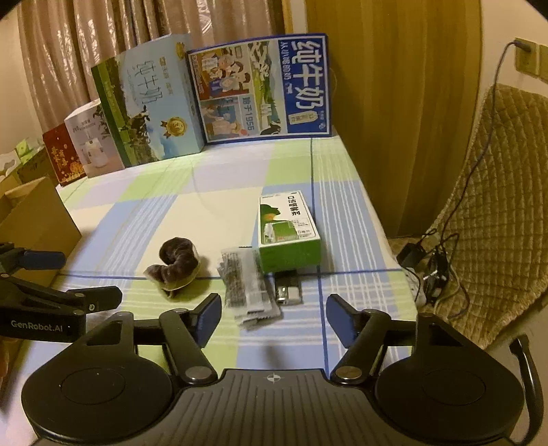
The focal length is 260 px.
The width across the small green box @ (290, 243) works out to 0.055 m.
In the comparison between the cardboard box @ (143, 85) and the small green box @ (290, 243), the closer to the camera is the small green box.
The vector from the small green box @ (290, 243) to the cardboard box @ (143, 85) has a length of 0.454 m.
